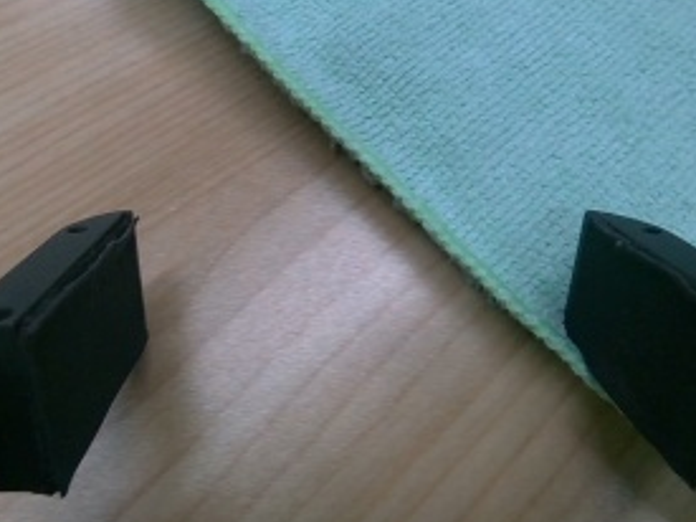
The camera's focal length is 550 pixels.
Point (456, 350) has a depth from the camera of 10.4 cm.
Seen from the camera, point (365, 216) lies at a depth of 11.3 cm.
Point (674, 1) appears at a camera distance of 12.7 cm.
